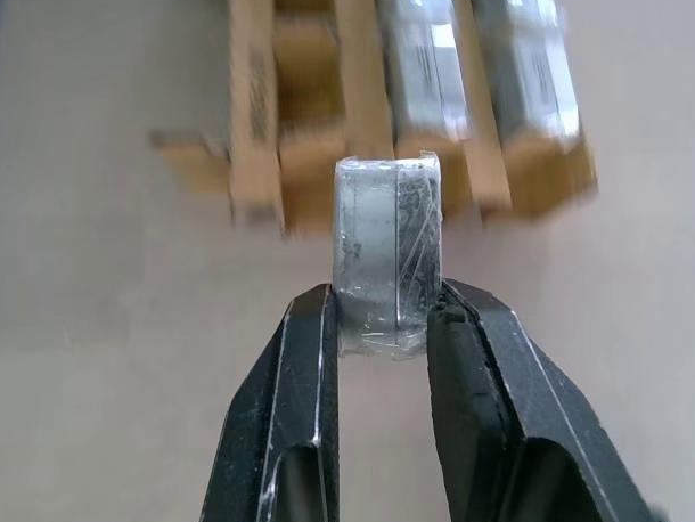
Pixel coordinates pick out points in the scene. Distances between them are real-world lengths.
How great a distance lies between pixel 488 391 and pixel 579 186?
0.134 metres

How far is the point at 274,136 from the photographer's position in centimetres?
16.6

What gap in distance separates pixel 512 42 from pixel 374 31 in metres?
0.055

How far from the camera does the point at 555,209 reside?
0.177 meters

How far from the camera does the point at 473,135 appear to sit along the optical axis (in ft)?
0.564

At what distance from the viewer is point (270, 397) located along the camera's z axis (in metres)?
0.064

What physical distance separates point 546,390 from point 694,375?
176 mm

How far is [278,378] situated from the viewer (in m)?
0.066

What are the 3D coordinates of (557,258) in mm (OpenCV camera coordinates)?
(92, -1, 198)

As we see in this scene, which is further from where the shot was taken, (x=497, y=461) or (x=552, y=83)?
(x=552, y=83)

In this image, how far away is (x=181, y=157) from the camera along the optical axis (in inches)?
6.03

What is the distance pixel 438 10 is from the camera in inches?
7.25

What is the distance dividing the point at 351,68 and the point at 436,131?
4.6 centimetres

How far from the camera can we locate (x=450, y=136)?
162 mm

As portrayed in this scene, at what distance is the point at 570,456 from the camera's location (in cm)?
5.5

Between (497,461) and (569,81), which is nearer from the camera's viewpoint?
(497,461)

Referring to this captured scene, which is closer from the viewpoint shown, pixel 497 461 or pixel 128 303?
pixel 497 461

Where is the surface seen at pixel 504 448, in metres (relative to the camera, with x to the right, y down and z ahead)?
(0.020, 0.024, 0.058)

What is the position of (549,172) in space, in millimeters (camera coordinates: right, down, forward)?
(77, -34, 173)

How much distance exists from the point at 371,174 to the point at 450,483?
2.33 inches

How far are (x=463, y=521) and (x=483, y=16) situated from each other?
19.5 centimetres
